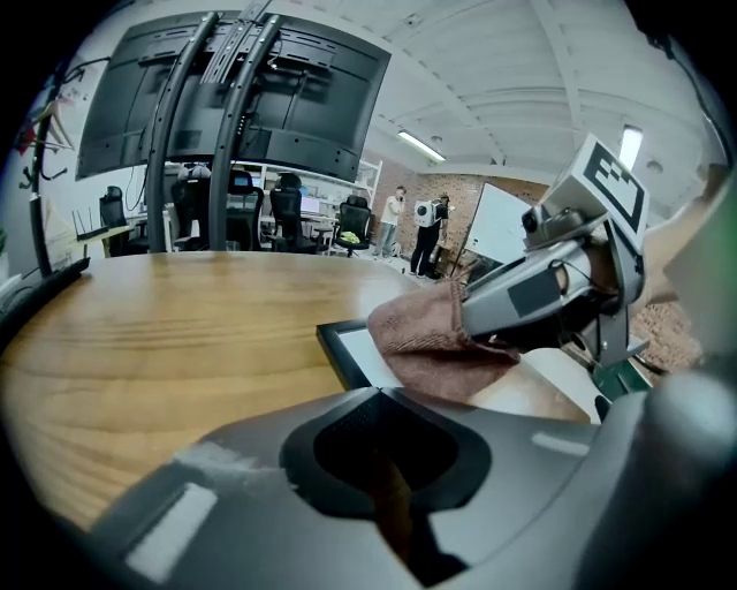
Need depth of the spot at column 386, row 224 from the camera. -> Maybe 141.3 in.
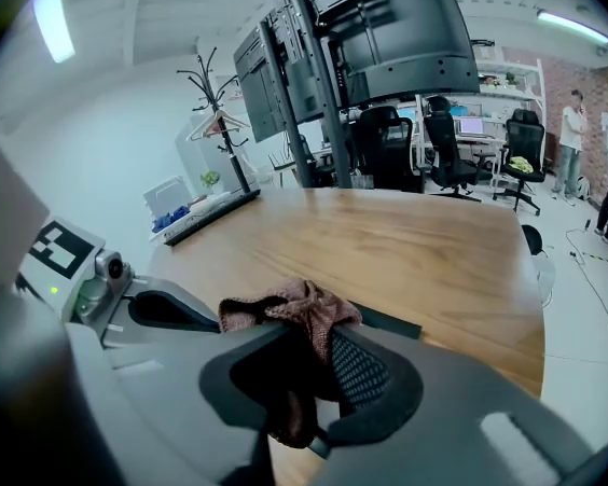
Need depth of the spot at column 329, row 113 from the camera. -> Maybe 17.5 in.
